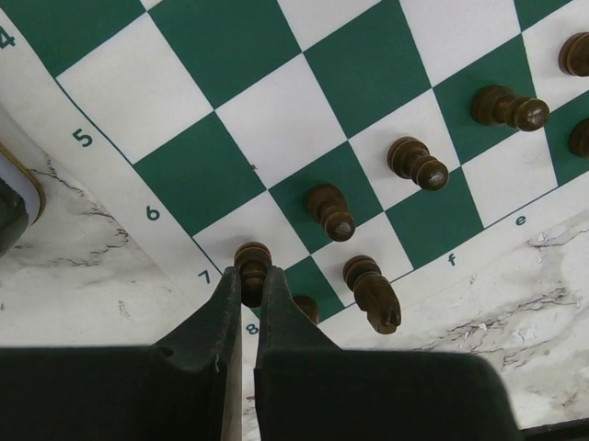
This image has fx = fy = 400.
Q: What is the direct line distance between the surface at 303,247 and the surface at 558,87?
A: 12.1 centimeters
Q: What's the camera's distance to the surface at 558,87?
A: 16.4 centimeters
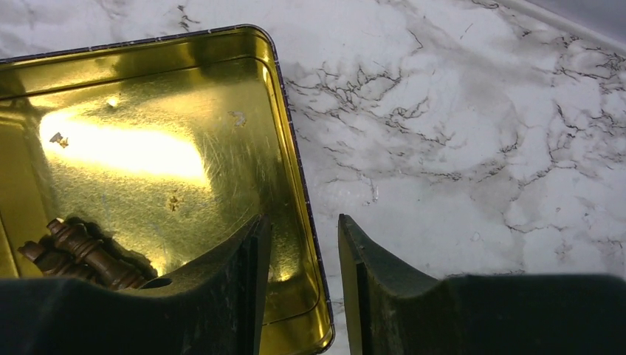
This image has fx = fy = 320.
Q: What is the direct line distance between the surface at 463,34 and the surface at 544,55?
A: 6.8 centimeters
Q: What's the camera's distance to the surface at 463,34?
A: 22.6 centimeters
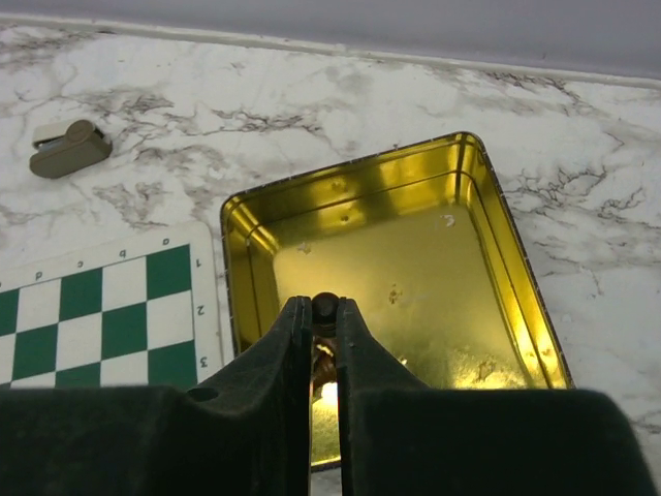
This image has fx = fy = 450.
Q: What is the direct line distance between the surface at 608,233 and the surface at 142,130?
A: 37.9 centimeters
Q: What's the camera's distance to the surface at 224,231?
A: 28.1 centimeters
